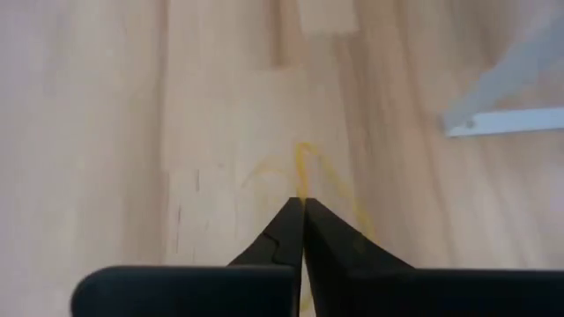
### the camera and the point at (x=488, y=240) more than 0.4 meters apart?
No.

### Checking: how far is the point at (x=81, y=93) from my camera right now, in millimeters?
177 millimeters from the camera.

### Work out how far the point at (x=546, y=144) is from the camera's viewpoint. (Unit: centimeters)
It's 18.3 centimeters away.

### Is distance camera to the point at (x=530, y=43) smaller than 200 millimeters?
Yes.

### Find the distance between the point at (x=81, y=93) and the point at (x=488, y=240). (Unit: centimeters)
Just about 26.0 centimeters.

